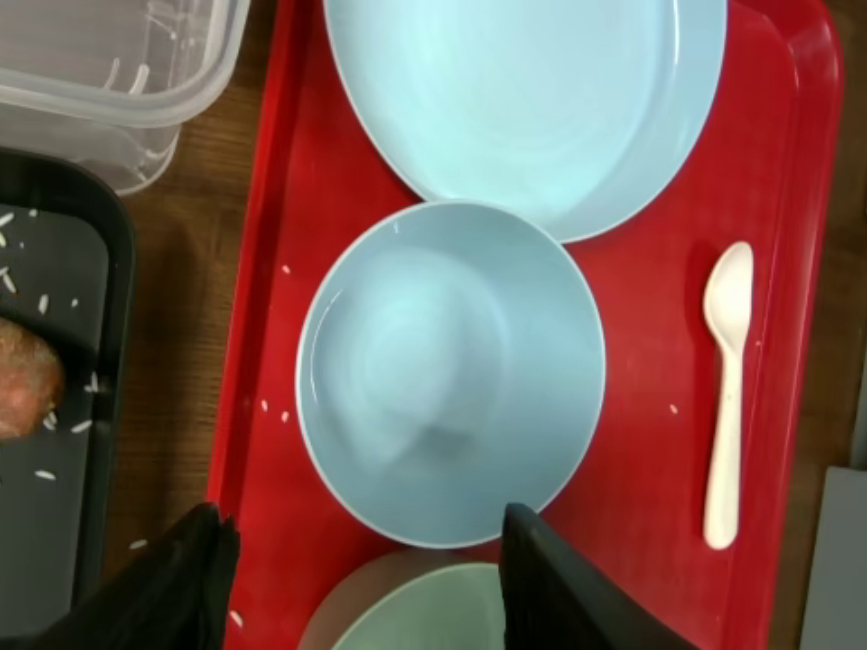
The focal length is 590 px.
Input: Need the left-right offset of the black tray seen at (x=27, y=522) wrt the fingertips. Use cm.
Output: About 11.6 cm left.
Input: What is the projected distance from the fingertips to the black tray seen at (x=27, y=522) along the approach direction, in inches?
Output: 3.1 in more.
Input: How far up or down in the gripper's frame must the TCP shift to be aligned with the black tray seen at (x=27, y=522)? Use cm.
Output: Move 7.6 cm down.
